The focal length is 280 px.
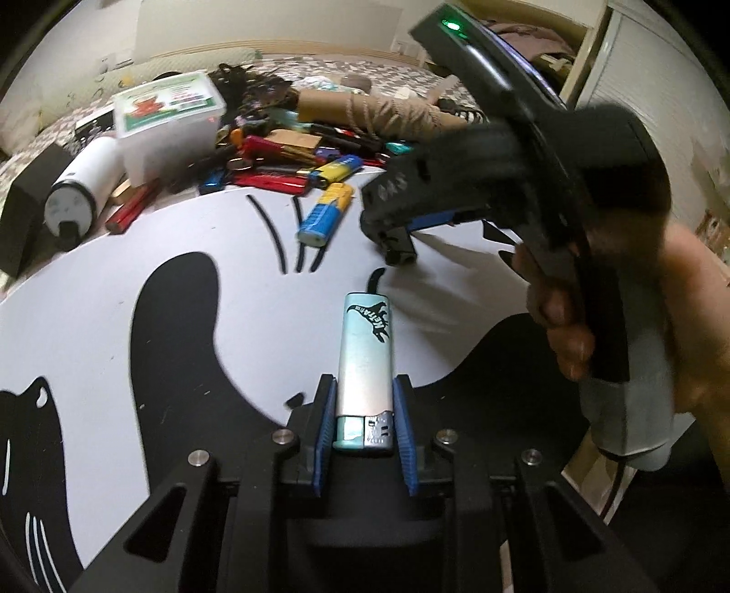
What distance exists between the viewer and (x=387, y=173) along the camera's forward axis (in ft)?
0.325

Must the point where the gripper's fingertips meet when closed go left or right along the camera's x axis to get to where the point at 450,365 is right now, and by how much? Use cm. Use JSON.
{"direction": "right", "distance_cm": 4.8}

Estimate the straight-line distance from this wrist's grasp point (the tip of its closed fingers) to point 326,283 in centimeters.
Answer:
6.4

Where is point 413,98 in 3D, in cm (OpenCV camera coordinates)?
(9.2, -38.7, 39.1)

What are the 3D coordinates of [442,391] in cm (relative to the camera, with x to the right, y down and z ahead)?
(4.0, 3.9, 13.4)

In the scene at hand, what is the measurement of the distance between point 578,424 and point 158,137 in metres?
0.373

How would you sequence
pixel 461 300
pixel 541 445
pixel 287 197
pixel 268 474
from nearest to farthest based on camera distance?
1. pixel 268 474
2. pixel 541 445
3. pixel 461 300
4. pixel 287 197

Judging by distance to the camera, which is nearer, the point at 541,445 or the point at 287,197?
the point at 541,445

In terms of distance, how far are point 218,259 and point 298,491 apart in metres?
0.142

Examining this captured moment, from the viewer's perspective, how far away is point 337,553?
8.1 cm

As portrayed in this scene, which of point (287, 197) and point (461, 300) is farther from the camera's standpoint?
point (287, 197)

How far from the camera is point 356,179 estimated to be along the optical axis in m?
0.250

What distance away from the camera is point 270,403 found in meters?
0.114

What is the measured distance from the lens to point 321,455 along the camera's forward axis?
0.249 feet

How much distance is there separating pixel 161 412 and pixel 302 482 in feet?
0.270

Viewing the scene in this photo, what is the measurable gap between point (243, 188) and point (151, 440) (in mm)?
200

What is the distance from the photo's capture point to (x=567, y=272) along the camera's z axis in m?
0.083

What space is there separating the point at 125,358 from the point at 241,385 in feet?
0.230

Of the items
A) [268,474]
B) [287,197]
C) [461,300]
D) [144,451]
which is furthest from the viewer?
[287,197]

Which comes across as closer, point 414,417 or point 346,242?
point 414,417

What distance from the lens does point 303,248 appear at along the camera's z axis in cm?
17.5

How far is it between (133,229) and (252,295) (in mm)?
131

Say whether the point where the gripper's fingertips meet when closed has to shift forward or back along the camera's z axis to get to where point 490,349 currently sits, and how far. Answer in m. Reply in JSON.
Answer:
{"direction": "forward", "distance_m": 0.024}

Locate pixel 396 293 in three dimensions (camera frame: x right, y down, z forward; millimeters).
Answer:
(21, -11, 167)

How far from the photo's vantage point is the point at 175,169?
0.196 meters

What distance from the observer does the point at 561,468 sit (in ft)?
0.370

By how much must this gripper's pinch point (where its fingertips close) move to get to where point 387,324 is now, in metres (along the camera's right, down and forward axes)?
(0.013, -0.029, 0.007)
